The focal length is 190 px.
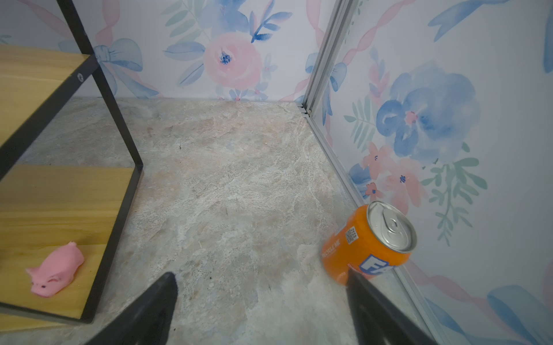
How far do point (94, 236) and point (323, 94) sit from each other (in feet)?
1.869

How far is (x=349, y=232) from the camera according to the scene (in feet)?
0.727

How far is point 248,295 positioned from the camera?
246 millimetres

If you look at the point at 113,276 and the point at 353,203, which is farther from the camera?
the point at 353,203

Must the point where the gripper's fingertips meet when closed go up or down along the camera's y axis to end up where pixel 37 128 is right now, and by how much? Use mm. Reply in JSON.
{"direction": "up", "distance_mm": 81}

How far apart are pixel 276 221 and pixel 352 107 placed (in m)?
0.317

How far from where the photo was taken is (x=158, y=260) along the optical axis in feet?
0.831

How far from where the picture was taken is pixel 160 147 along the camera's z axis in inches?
14.64

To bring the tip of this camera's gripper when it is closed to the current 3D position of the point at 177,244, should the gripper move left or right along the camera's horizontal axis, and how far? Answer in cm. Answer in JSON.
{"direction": "left", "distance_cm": 11.5}

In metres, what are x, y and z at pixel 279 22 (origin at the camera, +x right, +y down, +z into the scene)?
(0.040, -0.319, 0.438)

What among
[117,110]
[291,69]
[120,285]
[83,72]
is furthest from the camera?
[291,69]

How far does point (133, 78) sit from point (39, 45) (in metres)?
0.153

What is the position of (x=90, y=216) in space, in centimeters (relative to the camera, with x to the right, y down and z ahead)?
(-23.1, 5.6, 26.1)

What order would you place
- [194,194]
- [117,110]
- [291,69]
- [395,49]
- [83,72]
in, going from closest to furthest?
1. [83,72]
2. [117,110]
3. [194,194]
4. [395,49]
5. [291,69]

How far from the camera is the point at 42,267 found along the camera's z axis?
195 millimetres

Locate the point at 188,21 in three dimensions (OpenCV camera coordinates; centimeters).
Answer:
(-15.0, -29.2, 39.9)

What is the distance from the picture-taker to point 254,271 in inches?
10.41

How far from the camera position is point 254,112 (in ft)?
1.620

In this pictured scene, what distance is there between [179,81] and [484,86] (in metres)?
0.545

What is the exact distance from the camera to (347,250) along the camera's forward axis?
22.6cm

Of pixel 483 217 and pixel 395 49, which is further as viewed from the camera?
pixel 395 49

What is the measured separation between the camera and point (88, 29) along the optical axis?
371 millimetres

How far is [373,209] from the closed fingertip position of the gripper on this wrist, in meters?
0.172

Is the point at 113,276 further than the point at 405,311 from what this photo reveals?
No

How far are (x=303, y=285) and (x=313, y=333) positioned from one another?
0.161 feet

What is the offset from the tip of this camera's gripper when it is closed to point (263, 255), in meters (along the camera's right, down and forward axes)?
(0.003, 0.062, 0.186)

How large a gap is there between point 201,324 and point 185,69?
0.474m
